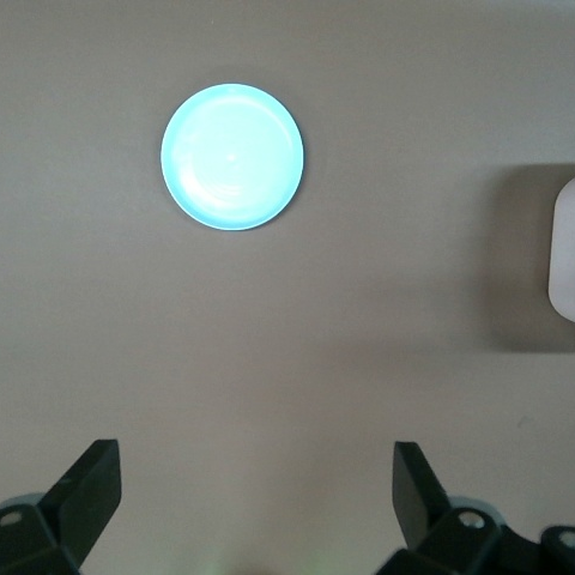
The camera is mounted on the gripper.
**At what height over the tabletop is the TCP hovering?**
~19.1 inches

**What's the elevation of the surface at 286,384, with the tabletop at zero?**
~0.0 inches

